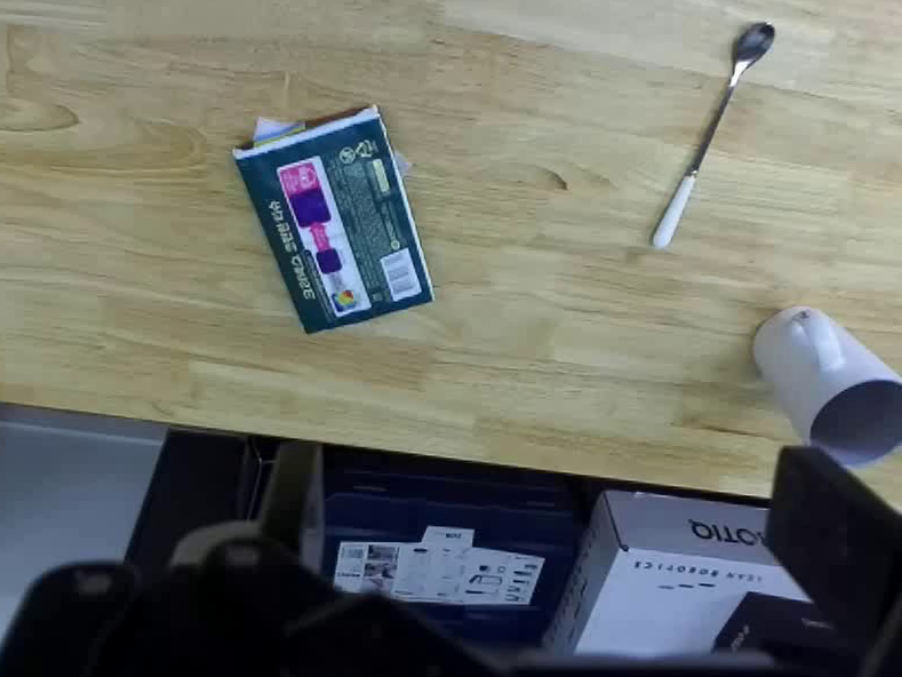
Q: If objects in the photo were listed from top to bottom, which of the slender white-handled metal spoon seen at <758, 37> or the mug seen at <849, 403> would come earlier?
[1] the mug [2] the slender white-handled metal spoon
A: [2] the slender white-handled metal spoon
Q: Laying a cloth over one half of the frame, left or right, which half leaves the slender white-handled metal spoon seen at <758, 37> uncovered?
[1] right [2] left
A: [2] left
